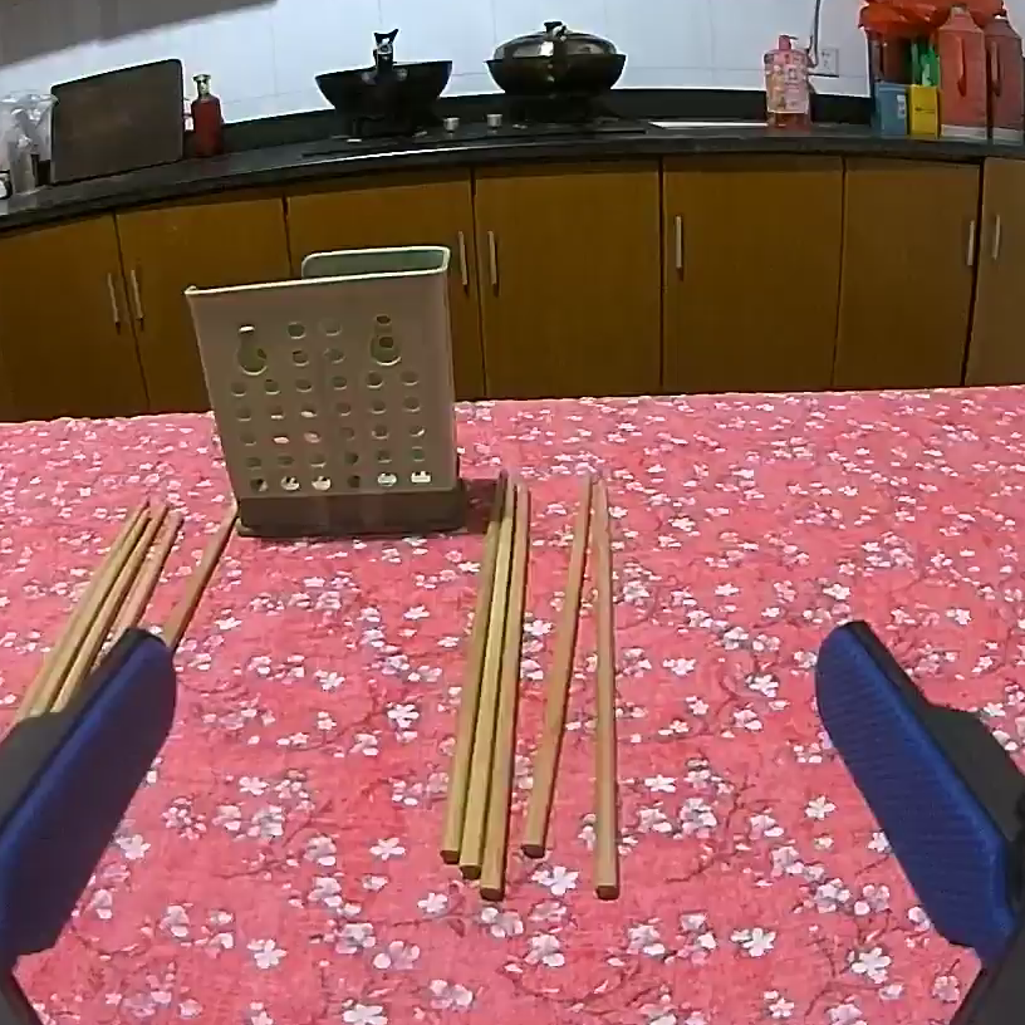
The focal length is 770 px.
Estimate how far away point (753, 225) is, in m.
1.524
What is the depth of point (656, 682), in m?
0.299
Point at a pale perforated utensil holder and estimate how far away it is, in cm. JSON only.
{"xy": [330, 369], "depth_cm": 38.2}
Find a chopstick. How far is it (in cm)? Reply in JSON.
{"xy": [582, 516], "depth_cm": 41.9}
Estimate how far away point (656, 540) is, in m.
0.398
